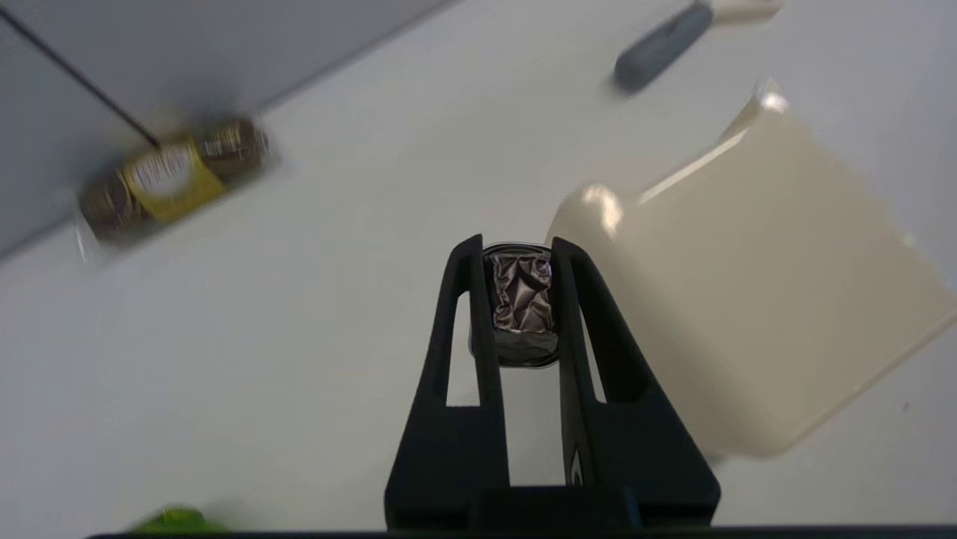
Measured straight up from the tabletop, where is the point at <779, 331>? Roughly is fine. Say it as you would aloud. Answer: ninety-four millimetres
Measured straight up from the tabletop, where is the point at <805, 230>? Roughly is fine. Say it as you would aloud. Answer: ninety-five millimetres
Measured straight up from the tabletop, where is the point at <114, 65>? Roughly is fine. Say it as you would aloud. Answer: seventy-six millimetres
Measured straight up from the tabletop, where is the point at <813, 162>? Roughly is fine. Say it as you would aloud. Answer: ninety-six millimetres
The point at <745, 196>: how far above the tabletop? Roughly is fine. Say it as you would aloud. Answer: ninety-six millimetres
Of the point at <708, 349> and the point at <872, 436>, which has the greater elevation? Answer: the point at <708, 349>
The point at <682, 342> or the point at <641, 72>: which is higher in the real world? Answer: the point at <682, 342>
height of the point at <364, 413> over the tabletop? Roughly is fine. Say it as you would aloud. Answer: zero millimetres
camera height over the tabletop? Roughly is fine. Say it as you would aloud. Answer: two hundred seventy-four millimetres
